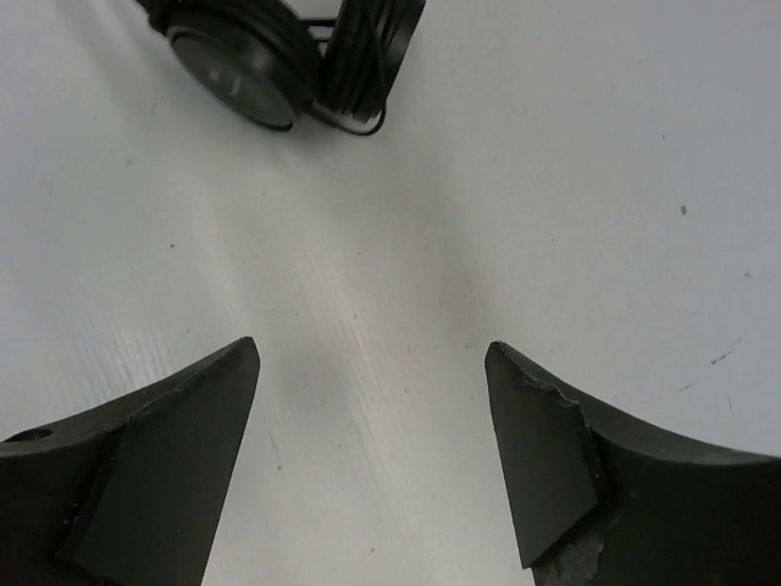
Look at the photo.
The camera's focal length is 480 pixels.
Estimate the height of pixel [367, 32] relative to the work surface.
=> 3.0 inches
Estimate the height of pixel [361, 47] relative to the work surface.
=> 2.8 inches
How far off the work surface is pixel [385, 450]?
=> 0.0 inches
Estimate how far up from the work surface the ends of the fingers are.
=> 5.1 inches
